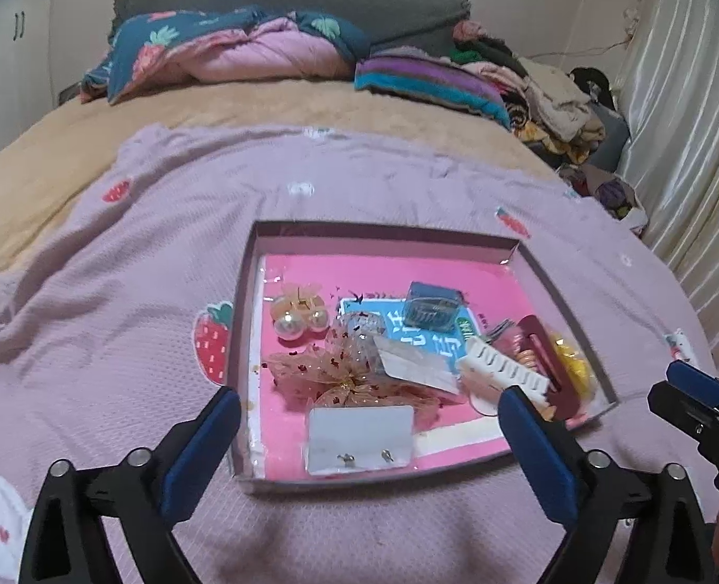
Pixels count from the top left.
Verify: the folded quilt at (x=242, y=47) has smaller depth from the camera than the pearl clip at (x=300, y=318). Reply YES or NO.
NO.

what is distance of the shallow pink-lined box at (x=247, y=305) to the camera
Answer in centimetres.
24.3 centimetres.

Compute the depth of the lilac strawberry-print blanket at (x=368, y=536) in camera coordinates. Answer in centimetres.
15.2 centimetres.

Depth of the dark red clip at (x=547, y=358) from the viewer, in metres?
0.243 metres.

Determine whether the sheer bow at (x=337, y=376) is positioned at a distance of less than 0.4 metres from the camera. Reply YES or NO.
YES.

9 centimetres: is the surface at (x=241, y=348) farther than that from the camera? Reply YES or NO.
YES.

